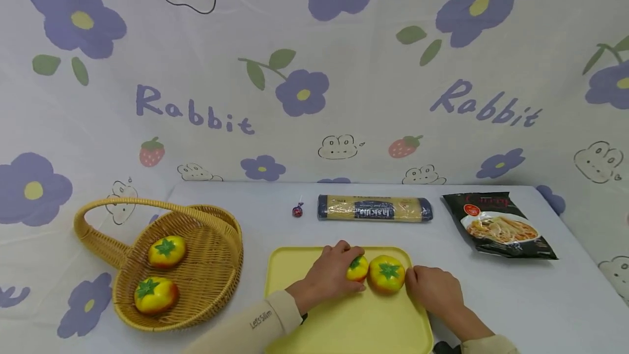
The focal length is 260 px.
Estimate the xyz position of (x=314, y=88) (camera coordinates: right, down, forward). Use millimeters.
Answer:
(9, -187, 494)

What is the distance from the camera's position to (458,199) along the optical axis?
642 mm

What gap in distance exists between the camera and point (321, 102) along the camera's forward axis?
51.8 cm

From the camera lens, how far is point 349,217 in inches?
24.72

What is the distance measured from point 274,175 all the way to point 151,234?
1.078 feet

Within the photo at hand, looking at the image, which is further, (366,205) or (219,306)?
(366,205)

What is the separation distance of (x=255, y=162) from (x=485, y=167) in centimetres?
61.1

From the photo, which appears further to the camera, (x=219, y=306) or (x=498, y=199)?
(x=498, y=199)

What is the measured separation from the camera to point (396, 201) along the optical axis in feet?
2.092

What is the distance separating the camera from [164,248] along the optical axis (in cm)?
53.1

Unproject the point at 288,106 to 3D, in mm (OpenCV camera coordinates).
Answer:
(-43, -159, 525)

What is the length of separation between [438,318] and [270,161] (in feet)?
1.667

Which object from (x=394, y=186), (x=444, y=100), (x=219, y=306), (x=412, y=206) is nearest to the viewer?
(x=219, y=306)

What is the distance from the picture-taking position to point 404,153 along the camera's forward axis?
63.0 cm

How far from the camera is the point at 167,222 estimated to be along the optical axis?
23.35 inches

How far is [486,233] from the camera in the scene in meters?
0.558

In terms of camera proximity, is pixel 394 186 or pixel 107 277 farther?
pixel 394 186

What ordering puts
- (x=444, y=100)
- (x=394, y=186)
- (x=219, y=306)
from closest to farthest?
(x=219, y=306) → (x=444, y=100) → (x=394, y=186)

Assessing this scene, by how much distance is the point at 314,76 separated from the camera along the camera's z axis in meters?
0.477

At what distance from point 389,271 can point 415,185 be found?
32.7 centimetres

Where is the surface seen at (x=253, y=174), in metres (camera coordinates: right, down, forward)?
(-0.158, -0.005, 0.724)

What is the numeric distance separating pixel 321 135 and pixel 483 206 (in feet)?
1.398

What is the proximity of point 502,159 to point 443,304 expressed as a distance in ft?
1.500
